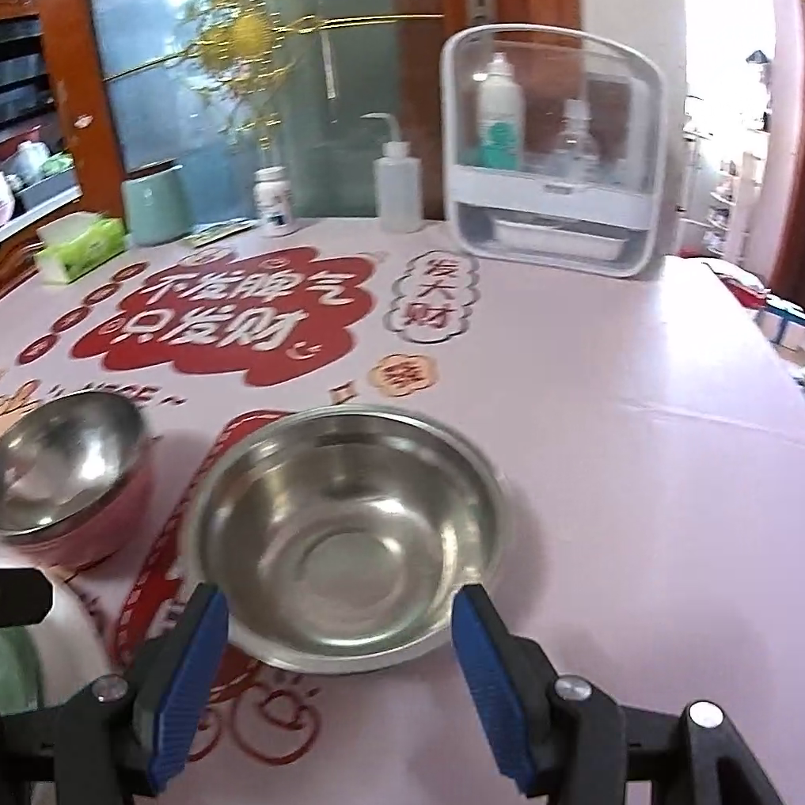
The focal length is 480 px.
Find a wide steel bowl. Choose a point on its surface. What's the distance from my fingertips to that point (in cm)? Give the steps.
Where the fingertips would meet: at (343, 600), depth ≈ 12.9 cm
Wide steel bowl: at (346, 532), depth ≈ 26.9 cm
Forward = object depth − fingertip depth = 26.9 − 12.9 = 14.0 cm
Right of the fingertips ≈ 0.3 cm
Down from the fingertips ≈ 0.0 cm
Total distance = √(forward² + right² + down²) = √(14.0² + 0.3² + 0.0²) = 14.0 cm
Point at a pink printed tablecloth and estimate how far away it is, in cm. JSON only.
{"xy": [615, 437], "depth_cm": 30.2}
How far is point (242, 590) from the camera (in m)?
0.225
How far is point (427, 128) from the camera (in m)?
0.578
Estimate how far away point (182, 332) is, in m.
0.460
